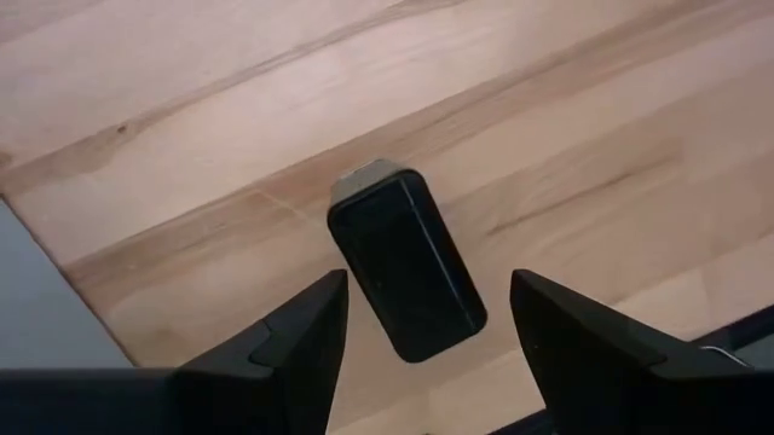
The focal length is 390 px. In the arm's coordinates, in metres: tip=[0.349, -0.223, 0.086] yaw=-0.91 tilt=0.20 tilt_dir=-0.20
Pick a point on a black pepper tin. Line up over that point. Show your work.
Black pepper tin: at (405, 266)
Spot straight below the gripper: (419, 278)
Error right in the picture ≈ -0.004 m
Error up in the picture ≈ 0.004 m
Picture right, in the arm's axes = (cos(yaw), sin(yaw)) = (cos(-0.91), sin(-0.91)) = (0.614, -0.790)
Picture up, in the arm's axes = (-sin(yaw), cos(yaw)) = (0.790, 0.614)
Move = error right × picture right + error up × picture up = -0.004 × (0.614, -0.790) + 0.004 × (0.790, 0.614) = (0.001, 0.006) m
New position = tip + move = (0.349, -0.223) + (0.001, 0.006) = (0.350, -0.217) m
Distance to move = √(0.001² + 0.006²) = 0.006 m
Lined up to begin with (within 0.02 m)? 0.006 < 0.02, so yes
